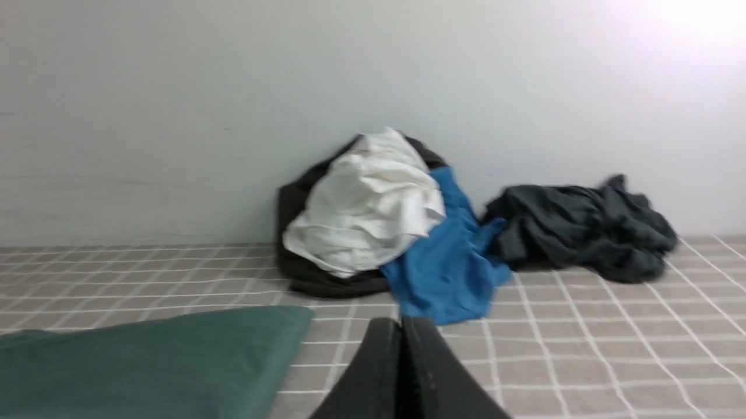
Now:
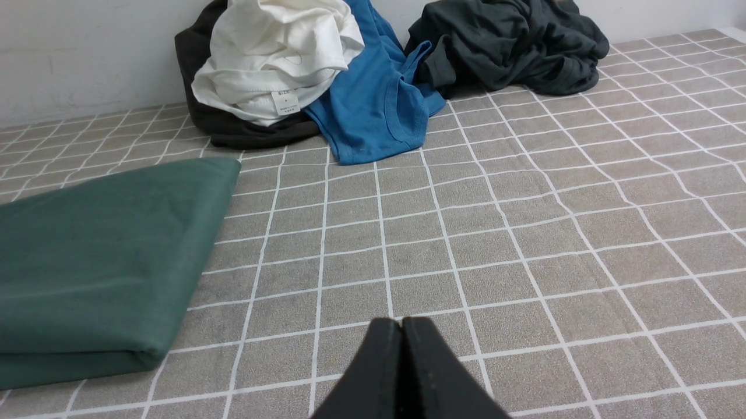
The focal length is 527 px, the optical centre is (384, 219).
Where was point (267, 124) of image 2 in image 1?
[343, 276]
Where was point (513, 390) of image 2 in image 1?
out of view
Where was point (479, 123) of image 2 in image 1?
[545, 300]
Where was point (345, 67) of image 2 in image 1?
[424, 235]
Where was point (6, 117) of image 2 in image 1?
[114, 237]
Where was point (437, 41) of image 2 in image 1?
[512, 220]
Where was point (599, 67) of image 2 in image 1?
[667, 259]
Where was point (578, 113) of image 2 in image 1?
[644, 304]
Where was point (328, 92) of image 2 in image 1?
[405, 254]
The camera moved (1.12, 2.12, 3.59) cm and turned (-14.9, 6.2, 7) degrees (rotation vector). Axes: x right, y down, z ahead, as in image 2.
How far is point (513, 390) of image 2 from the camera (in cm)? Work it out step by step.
Same point in image 1: out of view, so can't triangulate
Depth by eye ≈ 28.7 cm
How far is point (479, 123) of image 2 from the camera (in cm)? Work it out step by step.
Same point in image 1: (545, 300)
Lens distortion: small
Corrected for the turn = (545, 300) rotated by (14.9, -6.2, -7) degrees = (484, 146)
Parallax in y = 146 − 123 = 23 px
Pixels from centre = 146 − 219 = -73 px
Depth = (focal length × move down − pixels from centre × move ahead) ÷ parallax = (527 × 2.12 − (-73) × 3.59) ÷ 23 = (1117.24 − (-262.07)) ÷ 23 = 1379.31 ÷ 23 = 60.0 cm
